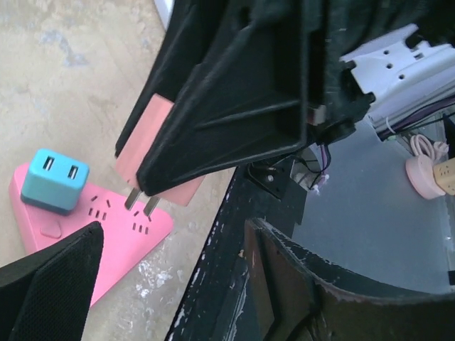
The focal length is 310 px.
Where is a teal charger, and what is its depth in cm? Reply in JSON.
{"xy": [57, 174], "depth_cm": 21.9}
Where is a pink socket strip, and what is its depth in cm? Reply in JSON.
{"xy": [134, 231], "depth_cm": 28.0}
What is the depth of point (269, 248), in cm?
12.1
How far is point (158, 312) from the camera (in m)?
0.297
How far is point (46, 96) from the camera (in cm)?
32.6
